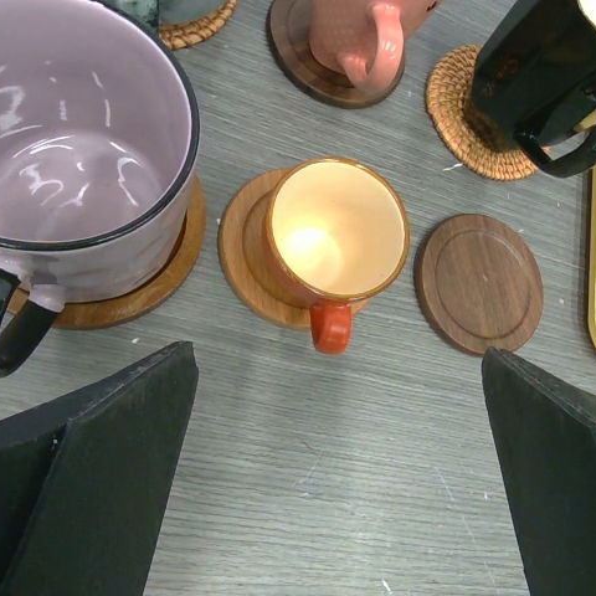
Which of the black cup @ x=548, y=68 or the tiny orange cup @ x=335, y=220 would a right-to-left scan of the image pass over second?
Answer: The tiny orange cup
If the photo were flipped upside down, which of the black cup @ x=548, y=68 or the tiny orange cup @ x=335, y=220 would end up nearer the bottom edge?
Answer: The black cup
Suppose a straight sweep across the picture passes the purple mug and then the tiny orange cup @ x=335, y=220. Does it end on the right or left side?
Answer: Right
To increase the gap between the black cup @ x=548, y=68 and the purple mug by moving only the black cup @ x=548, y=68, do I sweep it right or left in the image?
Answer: Right
